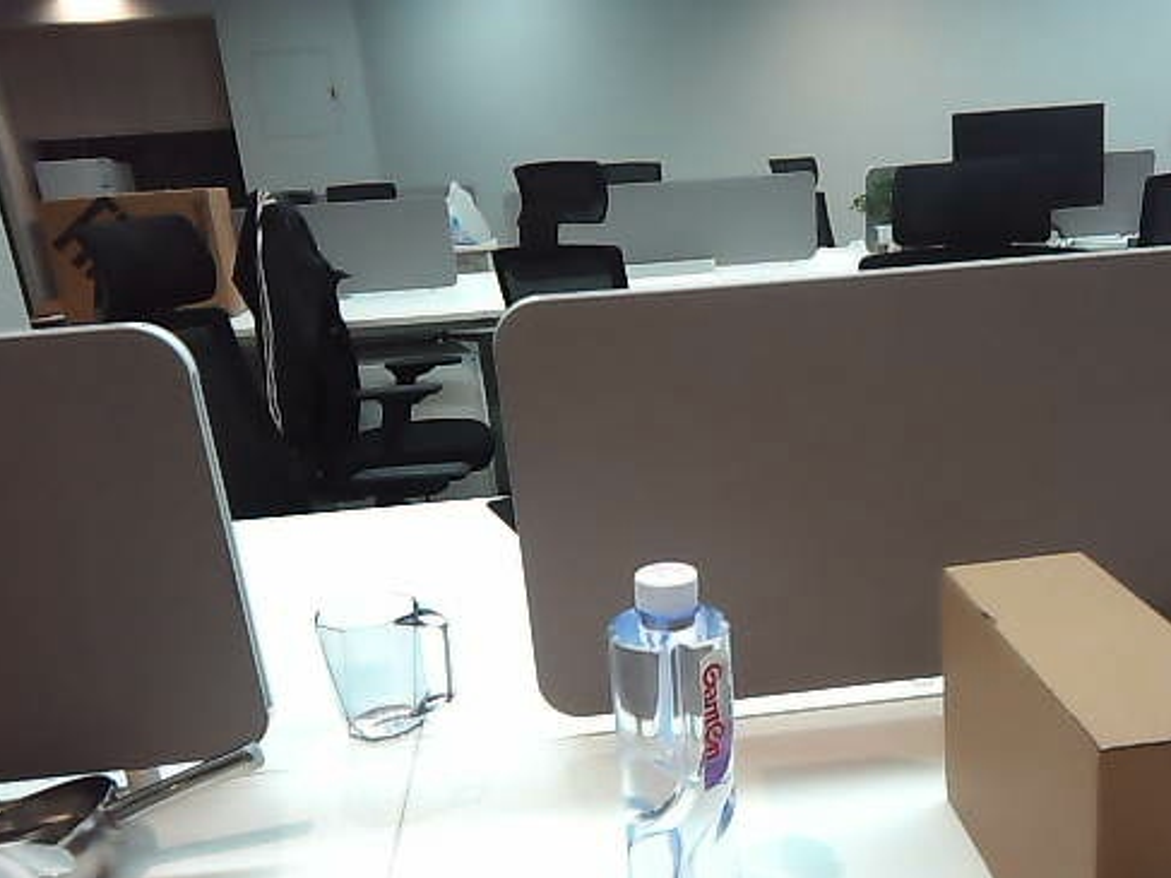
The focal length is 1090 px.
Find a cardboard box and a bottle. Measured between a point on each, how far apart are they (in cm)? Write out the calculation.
Cardboard box: at (1119, 775), depth ≈ 48.6 cm
Bottle: at (669, 643), depth ≈ 53.5 cm
Offset across the image ≈ 20.8 cm
Depth offset = 53.5 - 48.6 = 4.9 cm
Total distance = √(offset across the image² + depth offset²) = √(20.8² + 4.9²) = 21.4 cm
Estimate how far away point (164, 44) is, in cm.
493.4
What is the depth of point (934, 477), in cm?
82.1
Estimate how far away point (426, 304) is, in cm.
389.9
